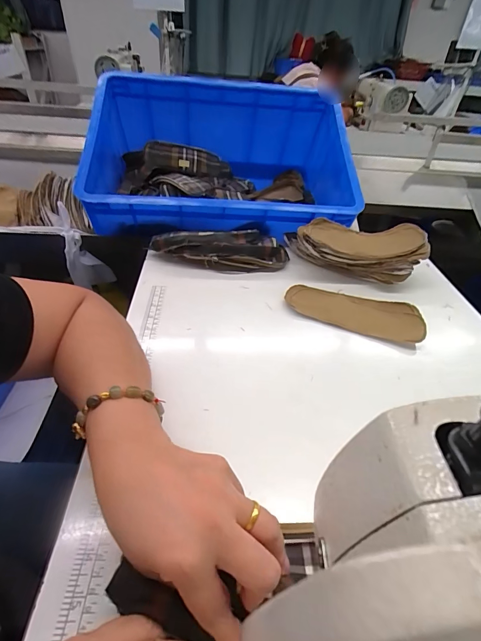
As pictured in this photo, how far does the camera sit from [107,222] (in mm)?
622

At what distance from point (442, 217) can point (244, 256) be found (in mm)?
677

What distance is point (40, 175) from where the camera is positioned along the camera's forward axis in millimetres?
814

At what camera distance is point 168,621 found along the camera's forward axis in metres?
0.201

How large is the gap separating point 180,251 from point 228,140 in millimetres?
471

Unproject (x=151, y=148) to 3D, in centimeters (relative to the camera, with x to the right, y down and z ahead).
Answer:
(-19.9, -38.7, 74.0)

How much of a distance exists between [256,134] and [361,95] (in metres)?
1.336

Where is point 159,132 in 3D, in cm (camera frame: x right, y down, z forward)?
(-20.4, -47.1, 82.6)

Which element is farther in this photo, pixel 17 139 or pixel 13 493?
pixel 17 139

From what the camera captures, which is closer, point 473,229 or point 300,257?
point 300,257

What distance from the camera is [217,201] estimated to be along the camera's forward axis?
1.924 feet

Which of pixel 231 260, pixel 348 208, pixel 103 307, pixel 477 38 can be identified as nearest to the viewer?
pixel 103 307

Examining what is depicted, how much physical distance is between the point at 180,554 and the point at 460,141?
1193mm

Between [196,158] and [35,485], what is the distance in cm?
70.9

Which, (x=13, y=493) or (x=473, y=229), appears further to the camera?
(x=473, y=229)

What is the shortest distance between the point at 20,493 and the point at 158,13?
5.712 feet

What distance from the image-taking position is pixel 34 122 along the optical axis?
860 millimetres

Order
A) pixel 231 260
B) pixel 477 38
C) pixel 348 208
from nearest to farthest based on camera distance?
pixel 231 260
pixel 348 208
pixel 477 38

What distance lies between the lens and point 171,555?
0.185 metres

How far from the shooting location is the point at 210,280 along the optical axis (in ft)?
1.743

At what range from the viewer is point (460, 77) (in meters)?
1.570

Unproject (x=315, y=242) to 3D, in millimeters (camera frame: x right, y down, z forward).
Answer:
(121, -127, 537)

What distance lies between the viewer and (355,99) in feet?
6.109
